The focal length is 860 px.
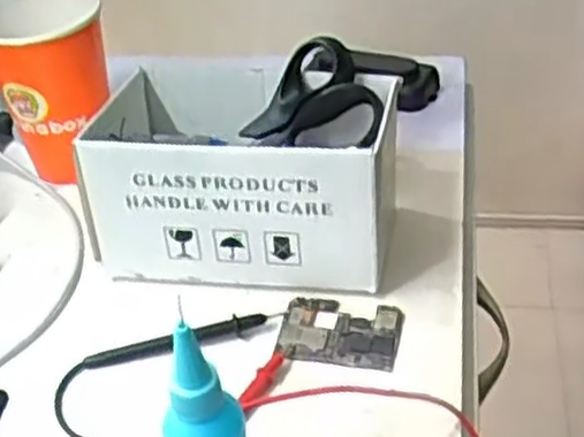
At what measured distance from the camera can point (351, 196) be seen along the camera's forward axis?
1.551ft

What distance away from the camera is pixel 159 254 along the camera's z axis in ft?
1.731

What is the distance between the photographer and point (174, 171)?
49.0cm

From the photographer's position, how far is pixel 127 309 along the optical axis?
55.4 centimetres

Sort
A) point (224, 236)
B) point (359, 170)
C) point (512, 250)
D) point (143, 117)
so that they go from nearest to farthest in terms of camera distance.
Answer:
point (359, 170) < point (224, 236) < point (143, 117) < point (512, 250)

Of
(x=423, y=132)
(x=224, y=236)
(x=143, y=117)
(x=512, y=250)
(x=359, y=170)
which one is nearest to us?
(x=359, y=170)

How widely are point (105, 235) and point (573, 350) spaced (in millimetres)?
1083

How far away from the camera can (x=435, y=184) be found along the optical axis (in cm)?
59.7

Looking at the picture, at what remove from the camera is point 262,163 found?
47.3 centimetres

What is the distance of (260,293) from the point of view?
1.733 ft

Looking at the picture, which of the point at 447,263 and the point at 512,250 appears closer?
the point at 447,263

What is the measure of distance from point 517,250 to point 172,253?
1.321m

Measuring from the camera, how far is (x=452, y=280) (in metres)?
0.520

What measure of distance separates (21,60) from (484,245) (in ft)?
4.251

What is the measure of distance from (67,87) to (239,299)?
0.188 meters

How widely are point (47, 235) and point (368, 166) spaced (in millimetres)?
243

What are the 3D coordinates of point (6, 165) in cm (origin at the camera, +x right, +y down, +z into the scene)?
(-22.0, -4.1, 66.2)

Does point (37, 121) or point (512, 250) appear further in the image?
point (512, 250)

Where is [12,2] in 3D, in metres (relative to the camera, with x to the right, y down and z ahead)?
(-0.202, -0.156, 0.622)

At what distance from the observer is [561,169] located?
62.95 inches

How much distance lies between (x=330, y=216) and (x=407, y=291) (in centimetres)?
7.1

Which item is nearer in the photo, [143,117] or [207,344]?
[207,344]

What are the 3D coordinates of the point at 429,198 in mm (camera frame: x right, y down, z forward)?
(93, -14, 587)
